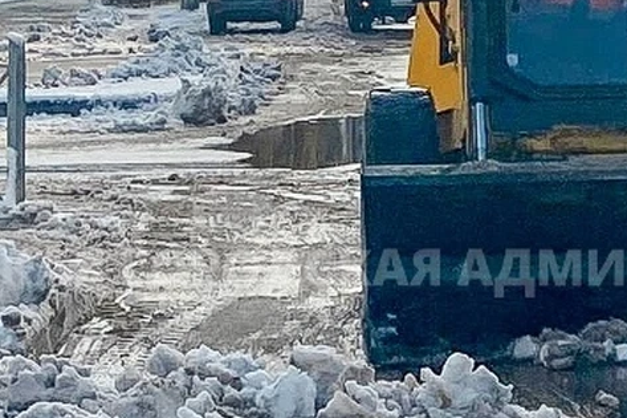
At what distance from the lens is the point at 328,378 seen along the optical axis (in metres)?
7.09

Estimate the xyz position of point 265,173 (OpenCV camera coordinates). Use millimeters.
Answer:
(-378, -284, 16084)

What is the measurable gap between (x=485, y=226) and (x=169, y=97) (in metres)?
13.6

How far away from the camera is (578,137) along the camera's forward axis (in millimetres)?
9652

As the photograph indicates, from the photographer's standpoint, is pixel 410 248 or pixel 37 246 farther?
pixel 37 246

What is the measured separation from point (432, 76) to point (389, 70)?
704 inches

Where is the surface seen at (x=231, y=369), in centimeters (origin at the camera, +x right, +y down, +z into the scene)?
(-29, 56, 717)

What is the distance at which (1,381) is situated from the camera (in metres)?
6.77

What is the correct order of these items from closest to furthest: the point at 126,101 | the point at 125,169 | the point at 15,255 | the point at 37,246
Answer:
the point at 15,255 < the point at 37,246 < the point at 125,169 < the point at 126,101

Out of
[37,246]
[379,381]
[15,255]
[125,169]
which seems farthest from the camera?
[125,169]

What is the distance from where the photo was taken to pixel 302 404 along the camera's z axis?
22.2ft

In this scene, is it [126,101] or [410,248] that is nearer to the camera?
[410,248]

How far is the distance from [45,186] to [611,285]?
24.3ft

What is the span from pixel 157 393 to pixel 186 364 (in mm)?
580

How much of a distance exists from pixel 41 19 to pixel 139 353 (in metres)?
38.5

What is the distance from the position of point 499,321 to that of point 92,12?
126ft

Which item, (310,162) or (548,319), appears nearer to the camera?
(548,319)

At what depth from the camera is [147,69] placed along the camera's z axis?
82.4 ft

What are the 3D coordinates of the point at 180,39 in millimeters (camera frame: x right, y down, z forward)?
(-1823, -2333, 27890)

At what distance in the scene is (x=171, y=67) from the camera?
2539 cm

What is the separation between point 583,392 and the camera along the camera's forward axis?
7950 mm

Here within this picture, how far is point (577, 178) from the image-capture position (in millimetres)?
8577

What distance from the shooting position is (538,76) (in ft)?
31.8
